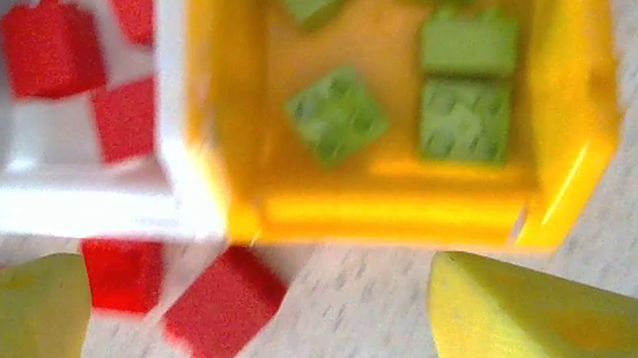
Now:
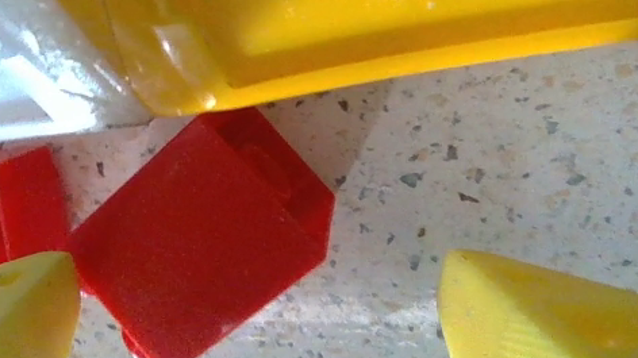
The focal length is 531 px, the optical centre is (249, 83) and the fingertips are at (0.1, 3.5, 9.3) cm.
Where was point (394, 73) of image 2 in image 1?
[324, 240]
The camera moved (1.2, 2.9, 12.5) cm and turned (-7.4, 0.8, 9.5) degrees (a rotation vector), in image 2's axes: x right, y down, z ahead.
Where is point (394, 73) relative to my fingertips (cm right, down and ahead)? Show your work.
Match in image 1: (324, 240)
Lens distortion: small
With the camera's turn undone = (324, 240) rotated by (7.4, -0.8, -9.5) degrees = (333, 155)
Parallax in y = 155 - 73 = 82 px
Pixels from centre = 155 - 83 = 72 px
Depth = (focal length · move down - pixels from centre · move ahead) / parallax = (531 · 2.9 - 72 · 12.5) / 82 = (1539.9 - 900) / 82 = 639.9 / 82 = 7.8 cm
Right of the camera = (x - centre x) · depth / focal length = (394 - 249) · 7.8 / 531 = 2.1 cm
Down from the camera = (y - centre y) · depth / focal length = (73 - 83) · 7.8 / 531 = -0.1 cm
Offset = (right, down, depth) - fingertips = (2.1, -0.1, 7.8) - (0.1, 3.5, 9.3) = (2.0, -3.6, -1.5) cm
Between the fingers? no
